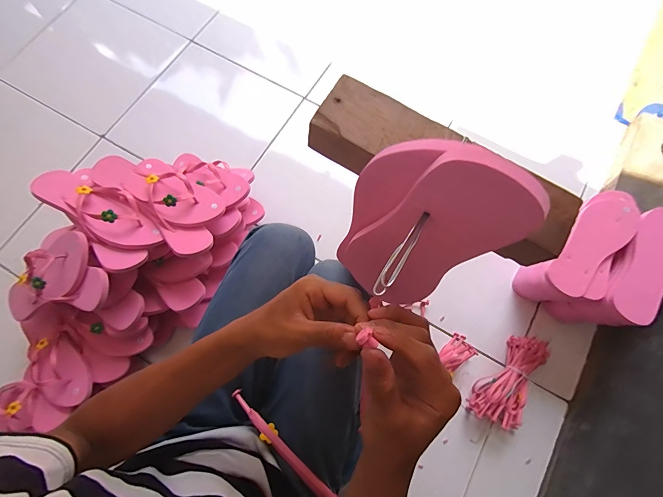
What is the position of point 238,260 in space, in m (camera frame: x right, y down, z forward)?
(-0.140, 0.018, 0.498)

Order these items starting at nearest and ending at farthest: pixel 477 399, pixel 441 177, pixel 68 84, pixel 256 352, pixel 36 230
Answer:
1. pixel 441 177
2. pixel 256 352
3. pixel 477 399
4. pixel 36 230
5. pixel 68 84

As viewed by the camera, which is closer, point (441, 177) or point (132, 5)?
point (441, 177)

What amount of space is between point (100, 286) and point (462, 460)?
0.768 meters

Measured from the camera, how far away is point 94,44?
1169 millimetres

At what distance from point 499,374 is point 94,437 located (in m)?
0.733

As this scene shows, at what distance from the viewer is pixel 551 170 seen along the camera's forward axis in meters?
0.929

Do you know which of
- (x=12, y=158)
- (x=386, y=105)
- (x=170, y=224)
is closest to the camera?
(x=386, y=105)

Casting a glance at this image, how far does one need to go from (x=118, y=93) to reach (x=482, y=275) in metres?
1.461

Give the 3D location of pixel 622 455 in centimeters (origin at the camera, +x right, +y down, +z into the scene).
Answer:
(50.0, 35.8, 58.6)

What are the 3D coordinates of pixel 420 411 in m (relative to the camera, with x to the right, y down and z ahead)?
(0.064, 0.119, 0.244)

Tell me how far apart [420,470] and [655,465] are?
0.378 meters

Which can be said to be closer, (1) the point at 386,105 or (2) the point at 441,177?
(2) the point at 441,177

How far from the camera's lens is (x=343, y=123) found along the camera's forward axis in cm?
27.1

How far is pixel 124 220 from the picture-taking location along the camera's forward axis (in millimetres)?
564

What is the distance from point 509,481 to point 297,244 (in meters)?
0.661

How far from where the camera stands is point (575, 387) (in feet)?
2.479

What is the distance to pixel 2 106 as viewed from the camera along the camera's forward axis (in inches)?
36.15

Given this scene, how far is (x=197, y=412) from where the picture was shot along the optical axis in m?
0.447

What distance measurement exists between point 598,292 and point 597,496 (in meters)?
0.349

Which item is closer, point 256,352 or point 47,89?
point 256,352

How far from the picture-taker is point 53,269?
552 mm

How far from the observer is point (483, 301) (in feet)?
2.714
